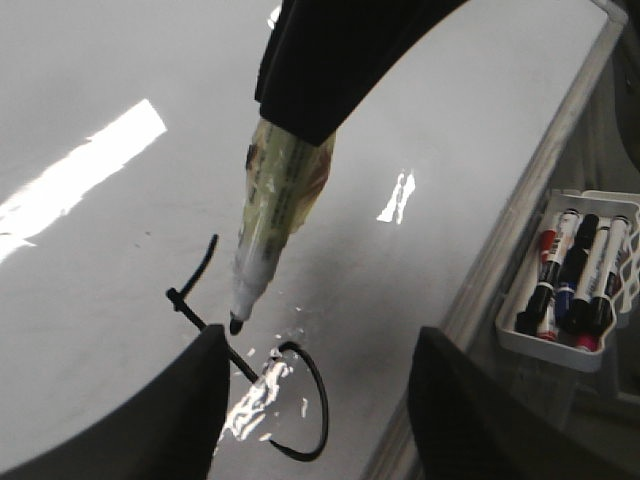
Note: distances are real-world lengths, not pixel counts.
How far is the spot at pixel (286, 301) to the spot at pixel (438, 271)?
About 9.8 centimetres.
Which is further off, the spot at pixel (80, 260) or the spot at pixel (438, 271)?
The spot at pixel (438, 271) sits farther back.
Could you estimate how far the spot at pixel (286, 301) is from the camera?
It's roughly 24.9 centimetres from the lens.
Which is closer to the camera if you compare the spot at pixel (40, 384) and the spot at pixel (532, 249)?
The spot at pixel (40, 384) is closer to the camera.
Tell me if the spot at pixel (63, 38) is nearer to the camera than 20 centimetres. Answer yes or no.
no
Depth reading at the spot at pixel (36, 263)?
21.5 centimetres.
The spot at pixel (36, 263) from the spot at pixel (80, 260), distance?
Estimated: 1.7 centimetres.
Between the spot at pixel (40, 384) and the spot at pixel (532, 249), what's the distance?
Roughly 46.1 centimetres.
